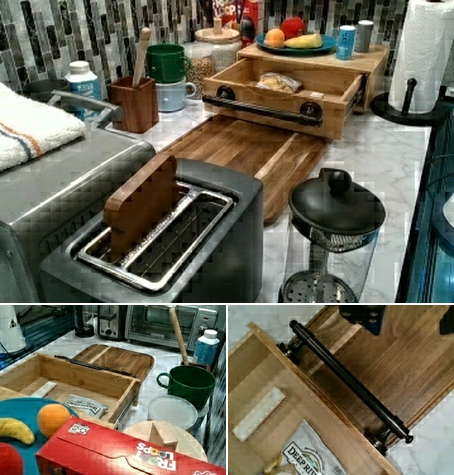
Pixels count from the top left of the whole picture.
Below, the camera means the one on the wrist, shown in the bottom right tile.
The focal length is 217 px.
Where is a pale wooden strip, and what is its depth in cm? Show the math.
Position in the image: (258, 412)
Edge pixels: (237, 436), (280, 391)
Apparent span = sqrt((280 - 237)^2 + (436 - 391)^2) = 62 px
Physical span ≈ 11.0 cm
Distance from the camera = focal length * physical span / apparent span = 217 * 11.0 / 62 = 38.5 cm
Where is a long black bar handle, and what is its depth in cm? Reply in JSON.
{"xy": [352, 381], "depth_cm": 37.8}
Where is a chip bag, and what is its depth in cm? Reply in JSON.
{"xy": [311, 459], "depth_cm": 39.4}
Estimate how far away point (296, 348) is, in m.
0.388
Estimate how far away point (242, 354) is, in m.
0.397
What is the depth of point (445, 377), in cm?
43.9
